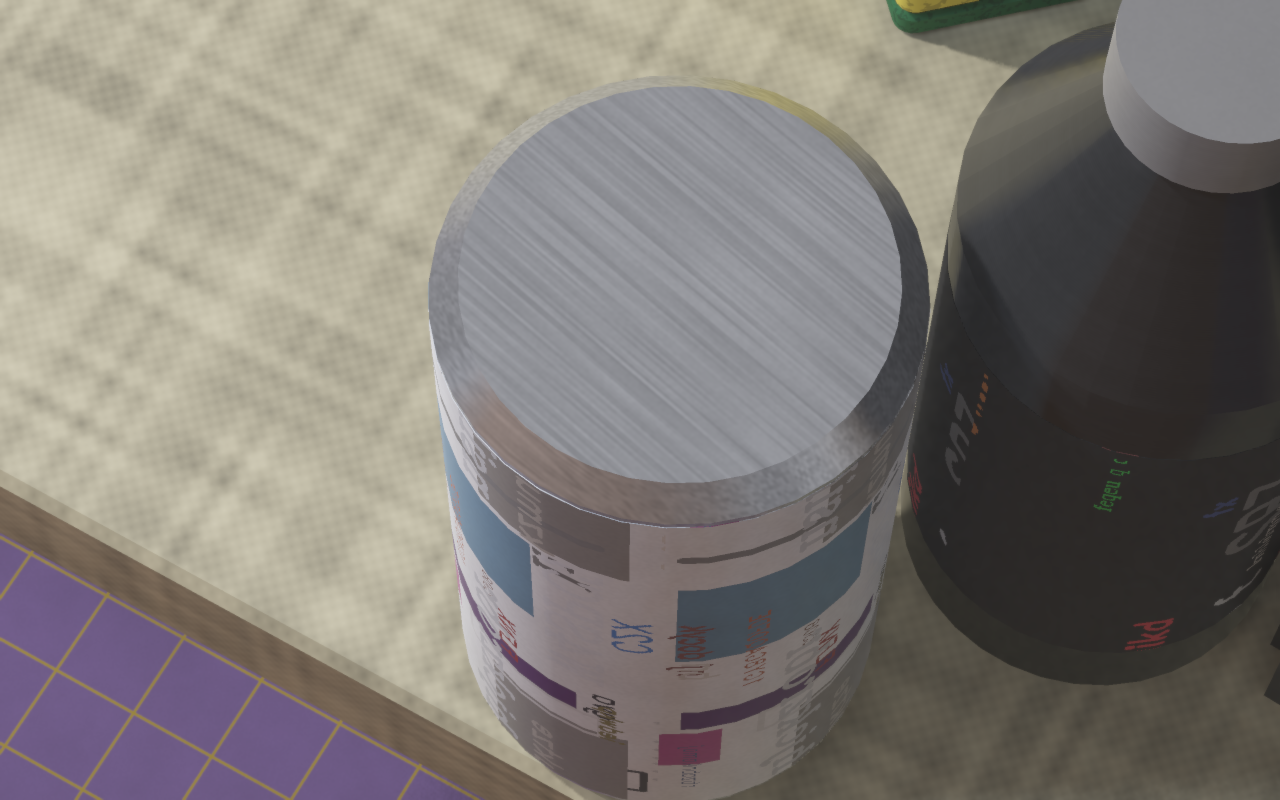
range to the can at <674, 427> = 449 millimetres
the spot at pixel <832, 130> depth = 470 millimetres
the spot at pixel <1198, 612> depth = 542 millimetres
